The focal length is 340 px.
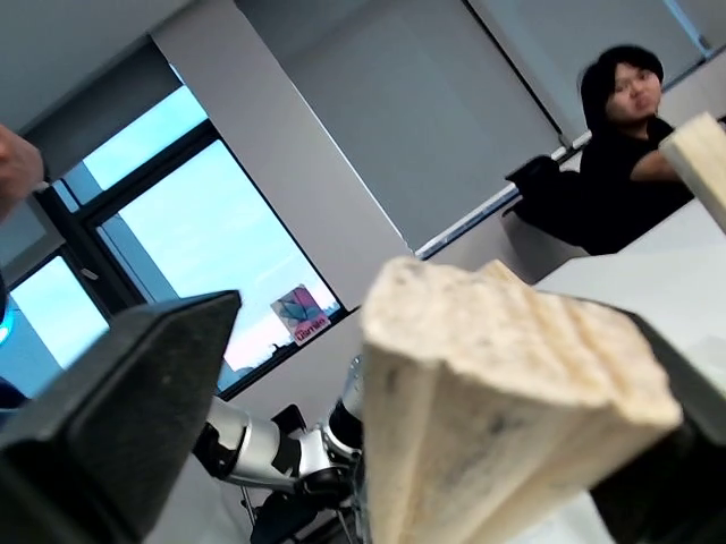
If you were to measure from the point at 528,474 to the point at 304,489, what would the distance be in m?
0.39

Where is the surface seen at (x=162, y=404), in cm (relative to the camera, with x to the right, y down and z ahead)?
(-3.5, 2.0, 6.0)

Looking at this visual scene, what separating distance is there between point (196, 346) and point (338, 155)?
71.95 inches

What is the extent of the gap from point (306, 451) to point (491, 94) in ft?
6.82

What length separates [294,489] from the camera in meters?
0.40

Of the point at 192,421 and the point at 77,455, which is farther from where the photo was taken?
the point at 192,421

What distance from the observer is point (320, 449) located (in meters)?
0.40

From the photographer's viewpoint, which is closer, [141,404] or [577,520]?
[141,404]

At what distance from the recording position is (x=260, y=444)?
392 millimetres

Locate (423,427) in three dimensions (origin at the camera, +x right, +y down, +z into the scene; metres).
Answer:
(0.010, 0.024, 0.060)

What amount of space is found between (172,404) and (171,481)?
1.4 centimetres

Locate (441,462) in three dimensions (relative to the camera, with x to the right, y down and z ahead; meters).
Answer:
(0.014, 0.033, 0.065)

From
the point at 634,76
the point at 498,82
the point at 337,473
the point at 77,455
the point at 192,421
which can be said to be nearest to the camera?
the point at 77,455

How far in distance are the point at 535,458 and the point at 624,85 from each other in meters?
1.40

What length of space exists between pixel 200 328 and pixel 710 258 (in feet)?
2.28

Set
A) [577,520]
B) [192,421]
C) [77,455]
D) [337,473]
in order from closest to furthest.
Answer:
[77,455]
[192,421]
[577,520]
[337,473]

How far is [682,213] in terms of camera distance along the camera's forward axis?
708 millimetres

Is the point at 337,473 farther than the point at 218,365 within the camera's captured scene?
Yes

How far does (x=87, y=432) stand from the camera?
4.7 cm

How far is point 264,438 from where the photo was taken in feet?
1.31

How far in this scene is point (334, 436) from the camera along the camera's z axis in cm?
39.4

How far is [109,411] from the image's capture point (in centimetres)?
5.0

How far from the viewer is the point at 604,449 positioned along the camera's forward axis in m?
0.05
